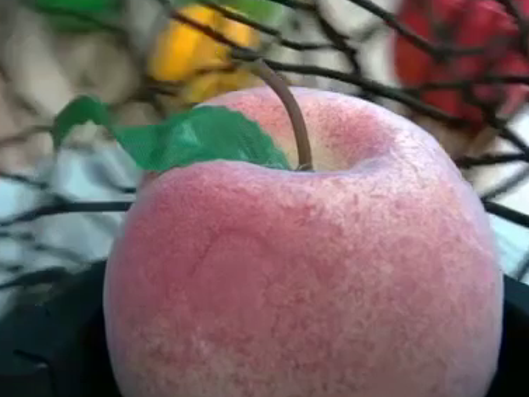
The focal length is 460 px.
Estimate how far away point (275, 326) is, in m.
0.060
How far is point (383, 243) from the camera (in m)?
0.063
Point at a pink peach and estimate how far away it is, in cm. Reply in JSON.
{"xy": [300, 268], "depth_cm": 6.1}
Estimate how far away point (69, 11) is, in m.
0.318
